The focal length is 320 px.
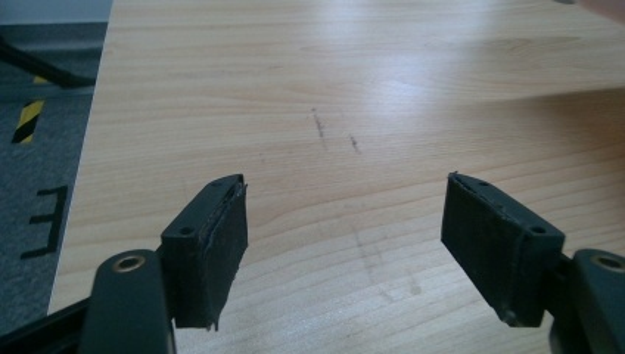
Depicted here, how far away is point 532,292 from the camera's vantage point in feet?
0.239

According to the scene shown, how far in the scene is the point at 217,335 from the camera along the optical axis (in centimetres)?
17.6

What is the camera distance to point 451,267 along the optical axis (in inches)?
8.92

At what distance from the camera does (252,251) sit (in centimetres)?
21.1

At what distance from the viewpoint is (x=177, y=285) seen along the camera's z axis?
7.0 centimetres

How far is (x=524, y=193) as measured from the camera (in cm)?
27.3

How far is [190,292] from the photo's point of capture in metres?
0.071

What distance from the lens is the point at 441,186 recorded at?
0.903ft

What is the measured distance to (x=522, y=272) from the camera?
0.236ft
